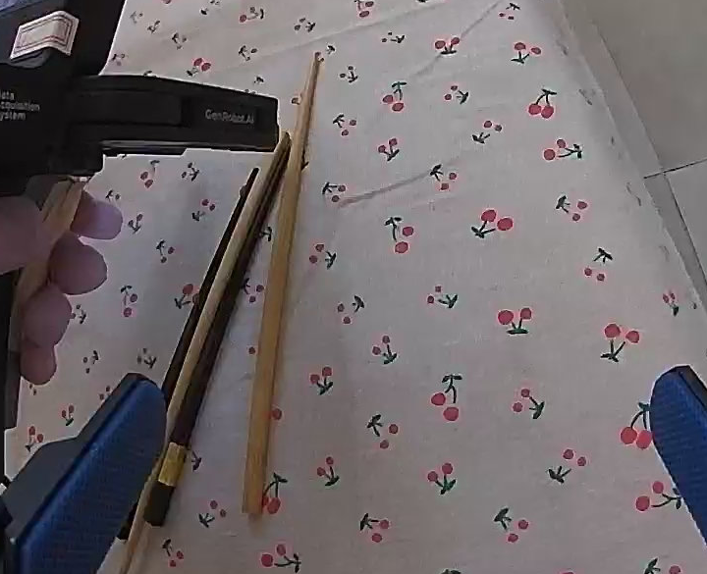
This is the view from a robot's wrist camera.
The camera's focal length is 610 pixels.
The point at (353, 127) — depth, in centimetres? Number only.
30

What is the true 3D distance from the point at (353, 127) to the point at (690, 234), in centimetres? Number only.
34

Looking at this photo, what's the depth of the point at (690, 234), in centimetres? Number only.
47

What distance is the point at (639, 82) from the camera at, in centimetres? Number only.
54

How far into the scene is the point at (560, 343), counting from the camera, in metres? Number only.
0.23

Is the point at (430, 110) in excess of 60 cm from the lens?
nope

